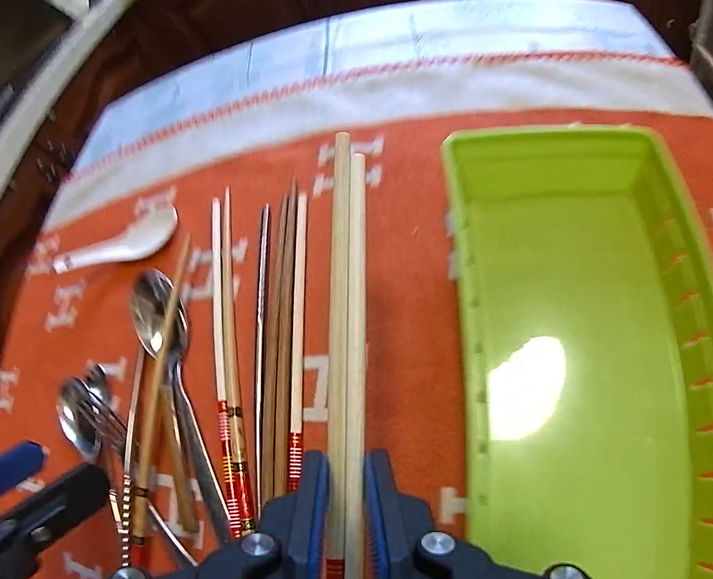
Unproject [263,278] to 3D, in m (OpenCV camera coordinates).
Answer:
(-0.056, -0.007, 0.251)

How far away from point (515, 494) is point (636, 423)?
0.221 feet

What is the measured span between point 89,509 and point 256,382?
4.52 inches

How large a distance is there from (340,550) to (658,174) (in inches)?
8.72

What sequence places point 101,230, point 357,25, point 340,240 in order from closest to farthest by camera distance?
point 340,240
point 101,230
point 357,25

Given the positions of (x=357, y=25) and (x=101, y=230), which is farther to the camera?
(x=357, y=25)

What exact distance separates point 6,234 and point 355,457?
0.56 meters

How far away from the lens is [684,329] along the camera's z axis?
15.7cm

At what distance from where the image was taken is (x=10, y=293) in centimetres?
41.4

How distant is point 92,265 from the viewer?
32.5 centimetres

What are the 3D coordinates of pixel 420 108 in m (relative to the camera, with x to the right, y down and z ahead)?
(0.046, -0.132, 0.284)

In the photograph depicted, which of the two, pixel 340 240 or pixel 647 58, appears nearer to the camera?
pixel 340 240

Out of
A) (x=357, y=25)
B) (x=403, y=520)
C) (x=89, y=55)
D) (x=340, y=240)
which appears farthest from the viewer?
(x=89, y=55)

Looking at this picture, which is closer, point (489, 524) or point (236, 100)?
point (489, 524)

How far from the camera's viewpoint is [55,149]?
1.601ft

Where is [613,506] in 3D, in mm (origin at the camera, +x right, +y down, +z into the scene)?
(117, 92, 144)

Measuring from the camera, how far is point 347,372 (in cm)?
12.8

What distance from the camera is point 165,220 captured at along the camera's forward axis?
0.30 metres

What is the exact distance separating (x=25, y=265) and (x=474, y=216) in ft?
1.81

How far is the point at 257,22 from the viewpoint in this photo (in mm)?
705

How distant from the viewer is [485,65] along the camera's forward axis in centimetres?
29.0

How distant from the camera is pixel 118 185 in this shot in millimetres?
367

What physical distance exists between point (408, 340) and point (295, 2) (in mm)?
752
